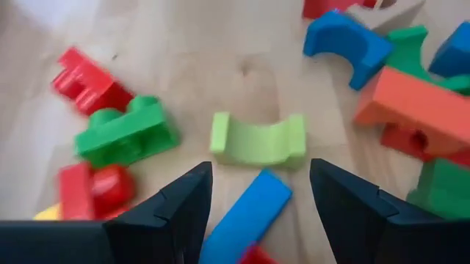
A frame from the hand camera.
Find the distance between the red block seen at 85,83 and the dark green block seen at 126,136. Report lengths in metres.
~0.066 meters.
Looking at the picture, what's the actual width of the dark green block seen at 126,136 (metres)?
~0.042 meters.
The length of the dark green block seen at 126,136 is what (metres)?
~0.063 meters.
Depth estimate for the dark green block seen at 126,136, please. Report lengths in metres.
~0.160 meters.
How far is the red block seen at 85,83 from me, looking through this camera (metres)?
~0.185 meters.
